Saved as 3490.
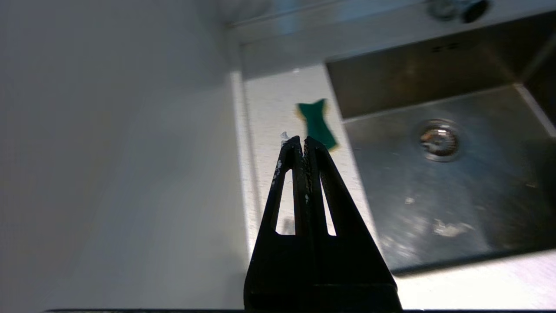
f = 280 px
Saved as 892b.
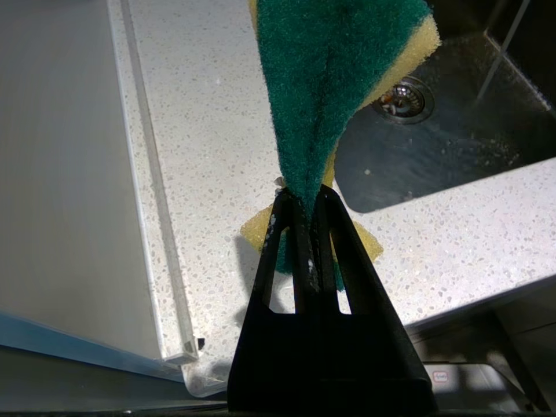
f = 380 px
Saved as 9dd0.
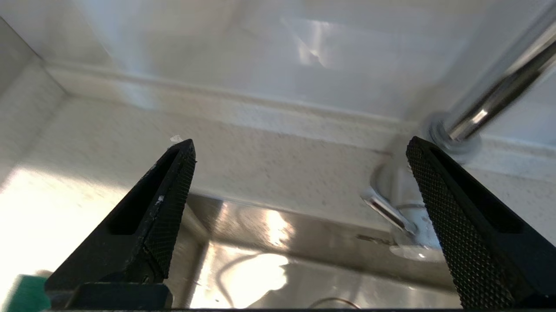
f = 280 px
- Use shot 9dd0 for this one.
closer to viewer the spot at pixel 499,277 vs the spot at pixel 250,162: The spot at pixel 499,277
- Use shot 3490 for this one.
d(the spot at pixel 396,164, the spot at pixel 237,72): 386 mm
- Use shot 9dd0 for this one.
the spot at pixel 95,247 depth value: 68 mm
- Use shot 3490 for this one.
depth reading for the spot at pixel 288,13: 589 mm
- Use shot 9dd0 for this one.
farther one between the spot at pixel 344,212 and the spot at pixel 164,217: The spot at pixel 344,212
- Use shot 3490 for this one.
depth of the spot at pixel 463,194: 571 mm
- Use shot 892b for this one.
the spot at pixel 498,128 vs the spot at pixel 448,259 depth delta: 313 mm
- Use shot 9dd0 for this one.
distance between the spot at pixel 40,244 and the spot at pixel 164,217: 283 mm
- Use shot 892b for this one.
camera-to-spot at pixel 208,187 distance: 347 mm
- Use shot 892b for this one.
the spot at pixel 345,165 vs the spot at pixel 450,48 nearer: The spot at pixel 345,165
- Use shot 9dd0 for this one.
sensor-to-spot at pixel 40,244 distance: 275 mm
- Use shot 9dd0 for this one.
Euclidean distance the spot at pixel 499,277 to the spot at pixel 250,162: 290 mm
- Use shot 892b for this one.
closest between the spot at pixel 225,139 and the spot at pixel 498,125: The spot at pixel 225,139
